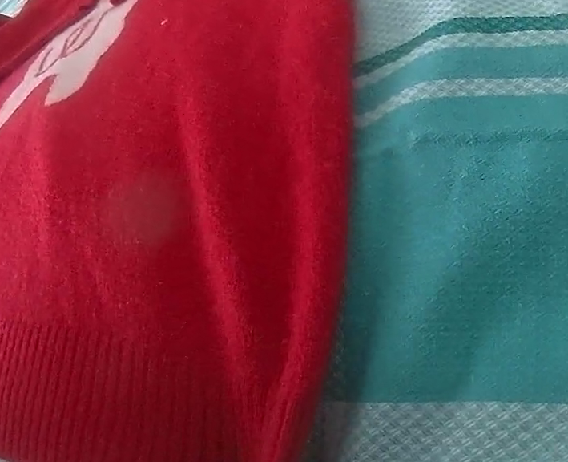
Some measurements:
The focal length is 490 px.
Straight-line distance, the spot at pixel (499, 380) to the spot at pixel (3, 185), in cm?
21.8 cm

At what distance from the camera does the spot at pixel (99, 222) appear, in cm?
15.8 cm

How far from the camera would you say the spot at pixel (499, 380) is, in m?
0.089 m

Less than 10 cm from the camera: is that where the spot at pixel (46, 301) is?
nope

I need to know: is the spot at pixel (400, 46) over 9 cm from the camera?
yep

